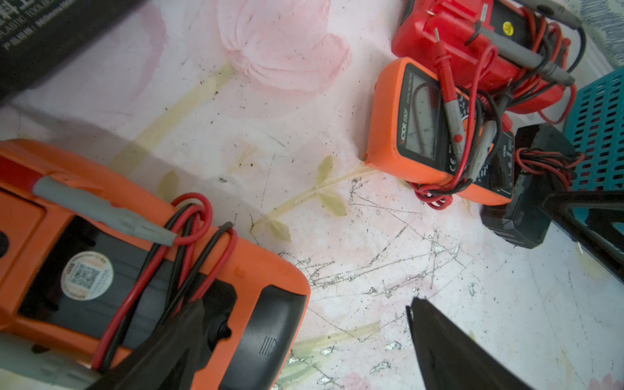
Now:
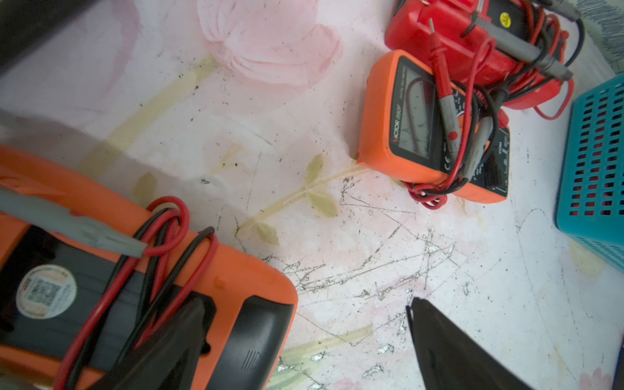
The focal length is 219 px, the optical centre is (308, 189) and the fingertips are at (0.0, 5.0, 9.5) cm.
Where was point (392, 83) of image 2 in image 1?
[399, 89]
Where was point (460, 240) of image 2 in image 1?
[466, 241]
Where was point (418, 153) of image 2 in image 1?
[424, 154]
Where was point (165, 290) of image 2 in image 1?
[191, 278]
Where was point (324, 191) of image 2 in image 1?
[333, 191]
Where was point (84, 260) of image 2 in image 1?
[120, 248]
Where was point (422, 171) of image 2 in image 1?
[428, 172]
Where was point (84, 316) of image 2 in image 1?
[119, 299]
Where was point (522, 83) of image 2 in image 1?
[525, 88]
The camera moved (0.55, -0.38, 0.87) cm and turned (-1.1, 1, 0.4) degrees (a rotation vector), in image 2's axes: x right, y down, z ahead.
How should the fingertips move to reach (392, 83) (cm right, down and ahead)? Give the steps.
Match in image 1: (399, 89)
Lens distortion: small
Without the rotation = (399, 89) rotated by (1.1, -1, -0.4) degrees = (395, 84)
Shift in x = 395 - 392 = 3 px, too small to triangulate
Estimated depth ≈ 15.0 cm
Right of the camera ≈ 5.8 cm
Down from the camera ≈ -6.8 cm
Offset = (right, down, depth) - fingertips = (5.8, -6.8, 15.0) - (0.0, 5.0, 9.5) = (5.8, -11.8, 5.5) cm
Would the fingertips close on that exact spot? no
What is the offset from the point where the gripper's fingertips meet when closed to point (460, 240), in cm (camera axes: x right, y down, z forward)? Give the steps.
Match in image 1: (466, 241)
Lens distortion: small
Without the rotation = (466, 241) rotated by (1.1, -1, -0.4) degrees = (460, 235)
Shift in y = 235 - 240 = -5 px, too small to triangulate
Estimated depth ≈ 23.2 cm
Right of the camera ≈ 16.2 cm
Down from the camera ≈ 5.1 cm
Offset = (right, down, depth) - fingertips = (16.2, 5.1, 23.2) - (0.0, 5.0, 9.5) = (16.2, 0.1, 13.7) cm
Would the fingertips close on that exact spot? no
